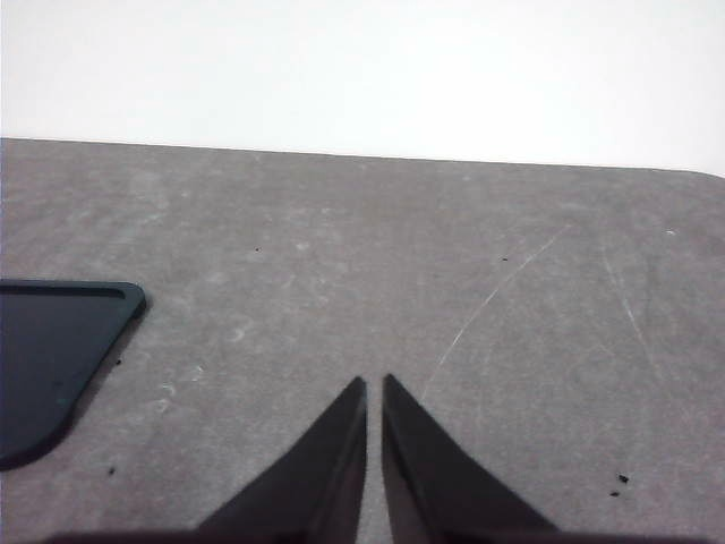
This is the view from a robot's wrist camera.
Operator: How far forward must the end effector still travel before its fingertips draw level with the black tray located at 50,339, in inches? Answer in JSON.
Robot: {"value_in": 7.3}
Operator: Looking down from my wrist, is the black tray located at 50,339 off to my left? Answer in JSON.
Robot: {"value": true}
